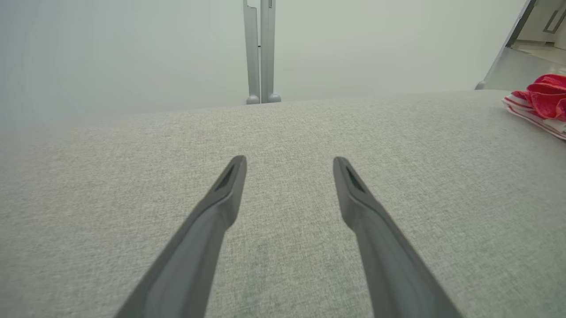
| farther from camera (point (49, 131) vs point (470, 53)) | point (470, 53) |
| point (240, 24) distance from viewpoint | 53.9 cm |
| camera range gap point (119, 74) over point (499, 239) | 36.5 cm |
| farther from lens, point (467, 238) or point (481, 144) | point (481, 144) |
